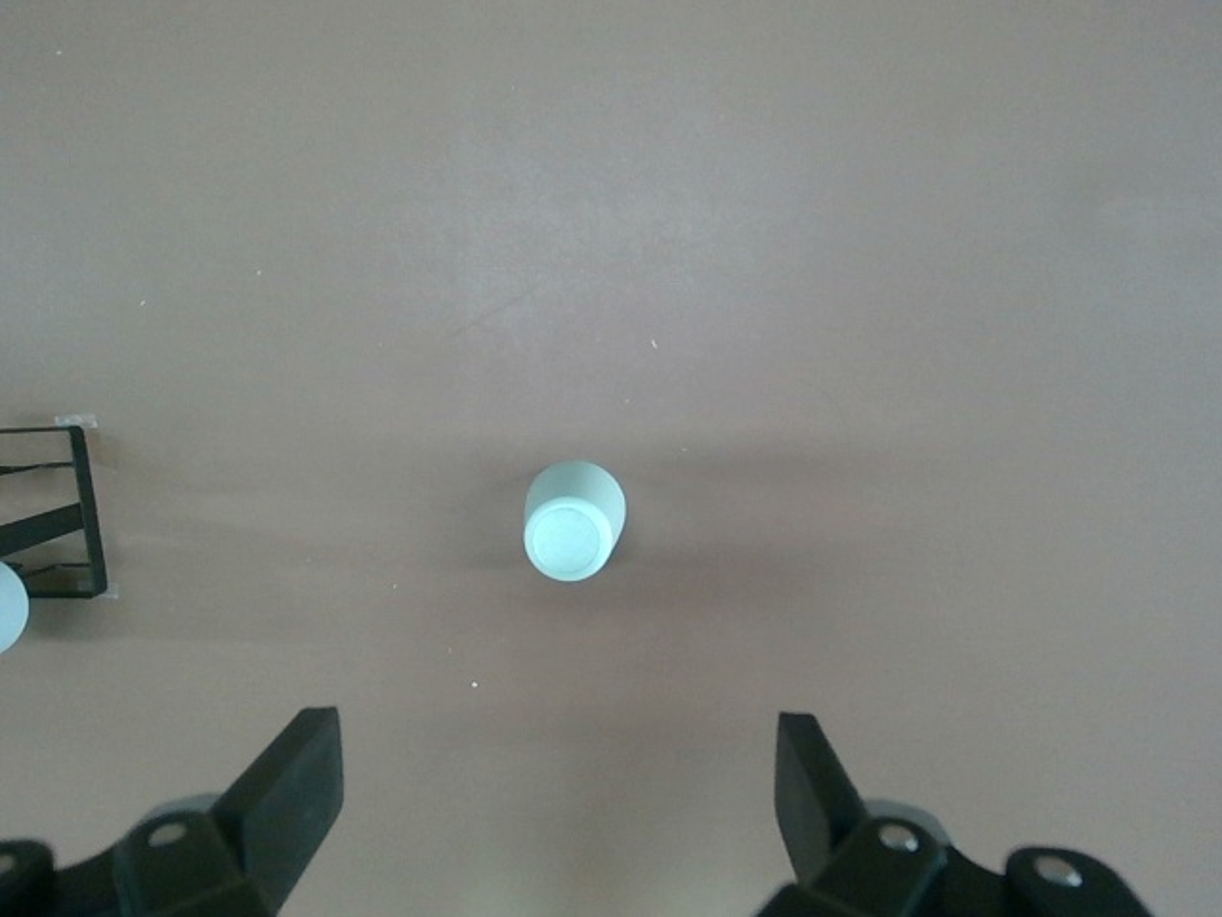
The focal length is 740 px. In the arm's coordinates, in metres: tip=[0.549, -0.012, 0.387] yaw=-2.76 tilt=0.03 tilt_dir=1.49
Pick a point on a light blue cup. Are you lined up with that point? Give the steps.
Light blue cup: pixel (575, 497)
Going straight down, the gripper lands at: (603, 465)
Gap right in the image ≈ -0.016 m
Gap up in the image ≈ -0.008 m
Image right, in the arm's axes = (cos(yaw), sin(yaw)) = (cos(-2.76), sin(-2.76)) = (-0.928, -0.372)
Image up, in the arm's axes = (-sin(yaw), cos(yaw)) = (0.372, -0.928)
Move = gap right * image right + gap up * image up = -0.016 * (-0.928, -0.372) + (-0.008) * (0.372, -0.928) = (0.012, 0.013) m
New position = tip + move = (0.549, -0.012) + (0.012, 0.013) = (0.561, 0.001) m
Distance to move = sqrt(0.012^2 + 0.013^2) = 0.018 m
Lined up (within 0.02 m)? 0.018 < 0.02, so yes
